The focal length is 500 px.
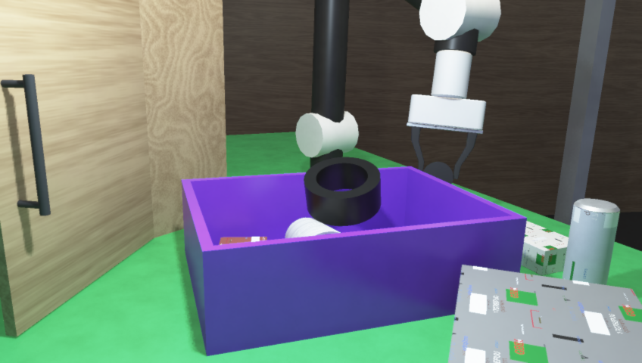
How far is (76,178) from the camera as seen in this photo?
643 millimetres

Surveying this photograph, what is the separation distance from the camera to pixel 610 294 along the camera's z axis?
53.9 cm

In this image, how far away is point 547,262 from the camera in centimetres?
74.8

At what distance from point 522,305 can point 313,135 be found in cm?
66.1

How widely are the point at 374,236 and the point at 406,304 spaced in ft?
0.34

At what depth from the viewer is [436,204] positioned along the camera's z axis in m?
0.81

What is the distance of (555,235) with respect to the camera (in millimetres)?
804

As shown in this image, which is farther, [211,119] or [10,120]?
[211,119]

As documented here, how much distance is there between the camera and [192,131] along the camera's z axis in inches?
35.12

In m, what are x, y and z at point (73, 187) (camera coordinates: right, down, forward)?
(-0.314, 0.007, 0.638)

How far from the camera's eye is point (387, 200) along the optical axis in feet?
2.93

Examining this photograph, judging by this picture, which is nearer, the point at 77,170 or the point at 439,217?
the point at 77,170

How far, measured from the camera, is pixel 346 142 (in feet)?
3.67

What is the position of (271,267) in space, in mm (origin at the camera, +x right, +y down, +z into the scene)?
(-53, 91, 535)

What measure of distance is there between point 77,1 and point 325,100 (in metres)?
0.56

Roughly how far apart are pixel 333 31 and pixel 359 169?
0.41 m

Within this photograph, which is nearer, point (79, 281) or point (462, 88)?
point (79, 281)
